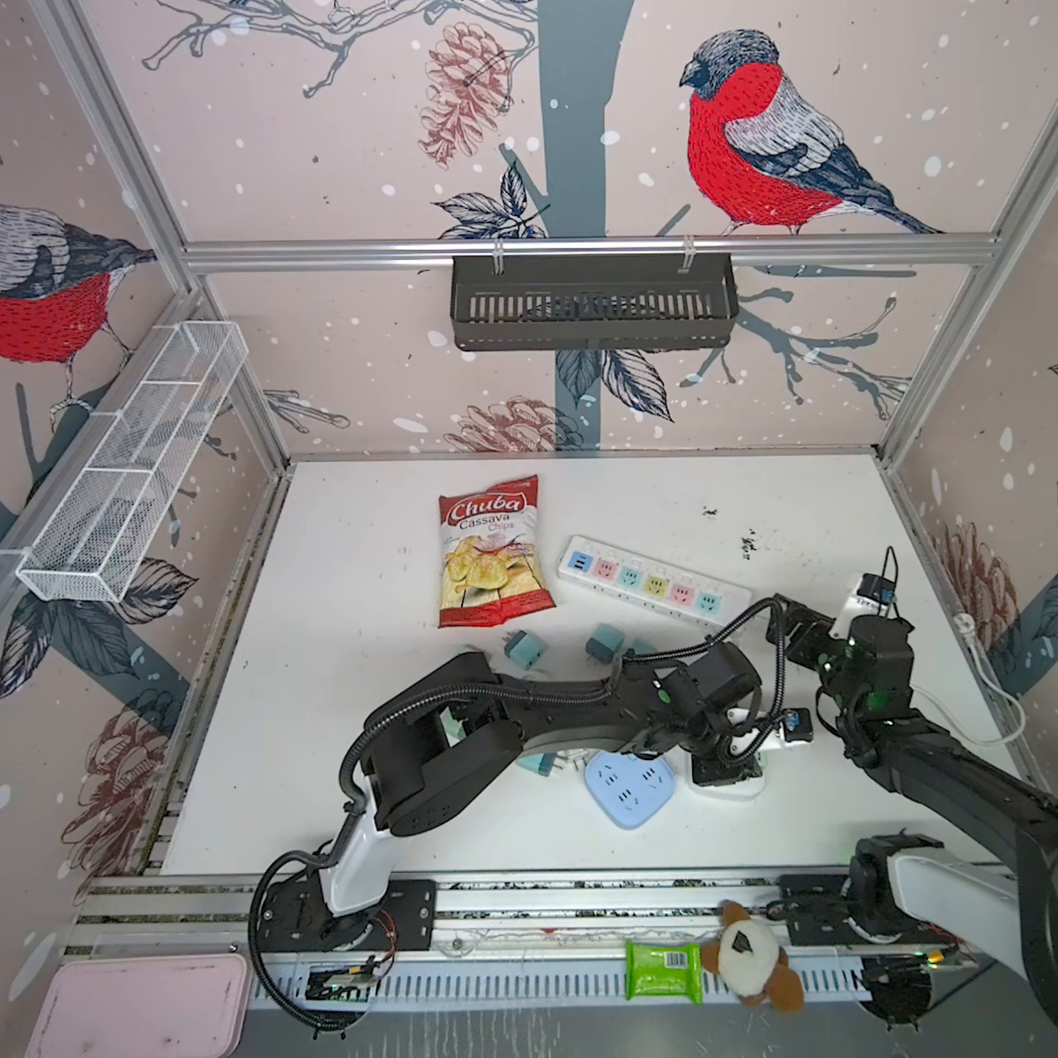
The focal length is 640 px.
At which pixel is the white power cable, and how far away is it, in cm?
(966, 622), 102.0 cm
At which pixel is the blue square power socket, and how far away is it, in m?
(629, 789), 0.813 m
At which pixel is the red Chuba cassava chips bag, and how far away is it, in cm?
(492, 568), 100.9 cm
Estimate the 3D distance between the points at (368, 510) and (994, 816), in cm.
97.3
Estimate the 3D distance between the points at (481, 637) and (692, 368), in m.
0.599
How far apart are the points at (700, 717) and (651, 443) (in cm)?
66.0
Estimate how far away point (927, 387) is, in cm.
113.2
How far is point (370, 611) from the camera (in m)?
1.020
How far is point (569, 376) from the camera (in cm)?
115.4
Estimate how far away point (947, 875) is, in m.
0.581
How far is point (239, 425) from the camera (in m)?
1.164
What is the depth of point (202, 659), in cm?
102.5
